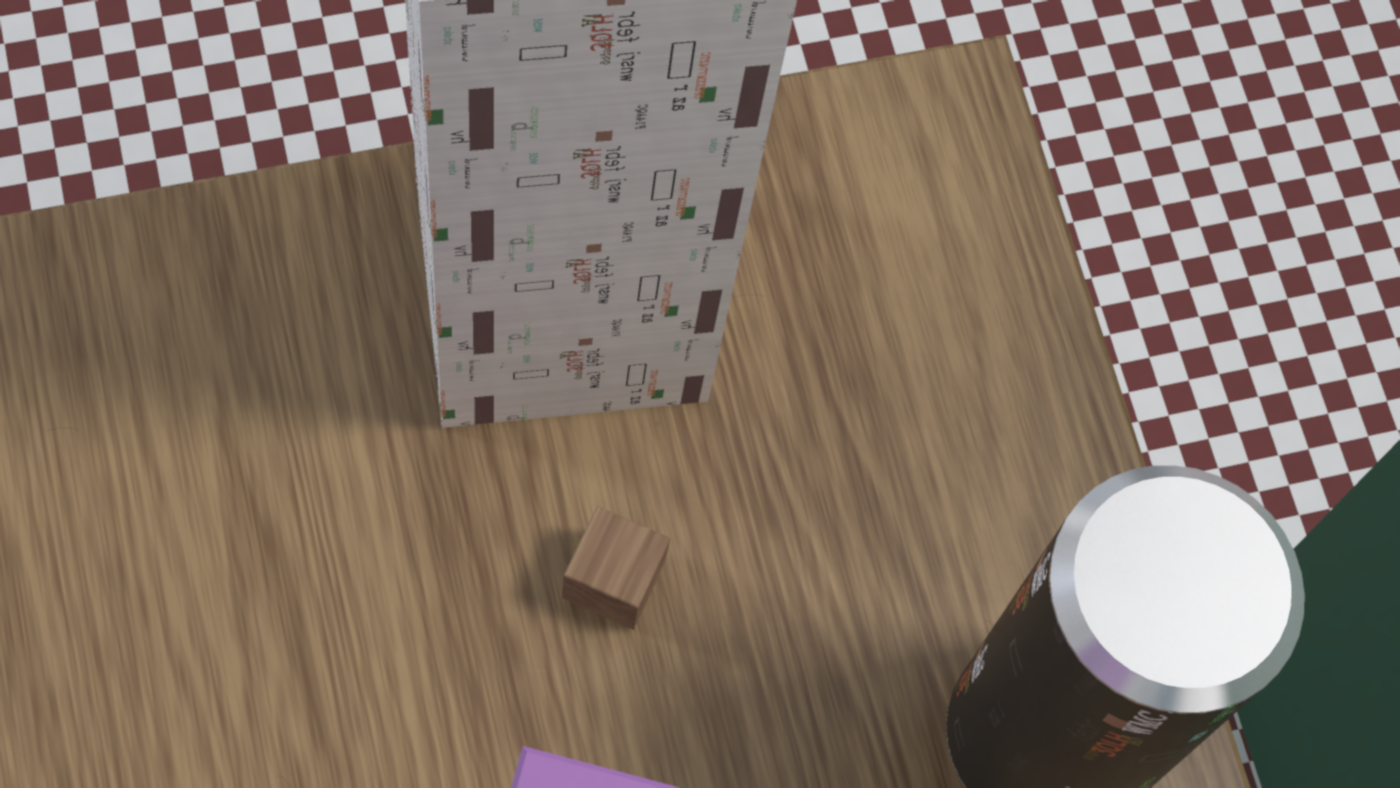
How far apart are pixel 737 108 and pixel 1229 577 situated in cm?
13.9

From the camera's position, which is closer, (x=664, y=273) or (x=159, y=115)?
(x=664, y=273)

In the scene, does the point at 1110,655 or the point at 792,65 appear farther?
the point at 792,65

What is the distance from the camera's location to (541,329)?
0.594 meters

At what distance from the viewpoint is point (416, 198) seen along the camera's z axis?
2.201ft

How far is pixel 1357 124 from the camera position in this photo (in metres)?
1.737

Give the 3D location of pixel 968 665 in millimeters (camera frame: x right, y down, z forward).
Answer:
(66, 67, 612)

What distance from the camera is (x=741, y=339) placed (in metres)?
0.663

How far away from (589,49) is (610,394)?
0.598ft

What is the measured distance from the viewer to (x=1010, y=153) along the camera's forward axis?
69.0 cm

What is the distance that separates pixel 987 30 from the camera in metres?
1.742

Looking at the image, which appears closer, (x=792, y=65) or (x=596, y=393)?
(x=596, y=393)

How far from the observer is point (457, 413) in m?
0.638

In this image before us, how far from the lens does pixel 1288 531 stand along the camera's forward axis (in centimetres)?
162.0

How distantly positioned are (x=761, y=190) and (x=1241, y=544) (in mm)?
214

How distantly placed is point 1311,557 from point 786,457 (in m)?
0.822

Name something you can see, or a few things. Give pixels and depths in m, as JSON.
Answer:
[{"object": "cube", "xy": [615, 567], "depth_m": 0.616}]

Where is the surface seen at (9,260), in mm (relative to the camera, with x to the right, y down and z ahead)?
(-183, -35, 655)
